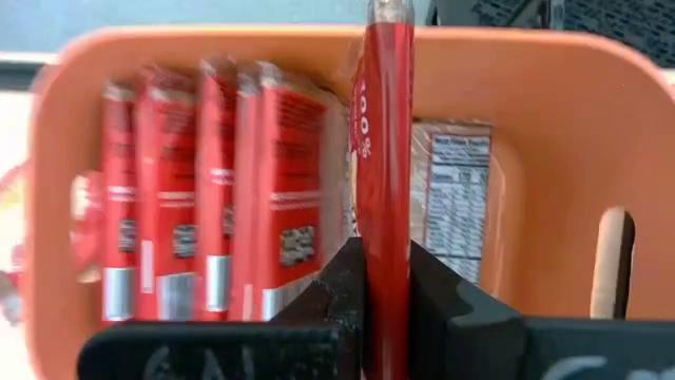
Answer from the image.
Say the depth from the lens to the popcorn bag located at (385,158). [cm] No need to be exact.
approx. 7 centimetres
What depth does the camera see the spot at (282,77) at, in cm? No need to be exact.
approx. 14 centimetres
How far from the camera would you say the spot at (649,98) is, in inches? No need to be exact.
approx. 5 inches
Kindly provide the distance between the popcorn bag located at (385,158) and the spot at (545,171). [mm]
approx. 175 millimetres
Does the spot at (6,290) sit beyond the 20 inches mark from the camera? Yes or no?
no
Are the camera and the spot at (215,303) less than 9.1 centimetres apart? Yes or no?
no
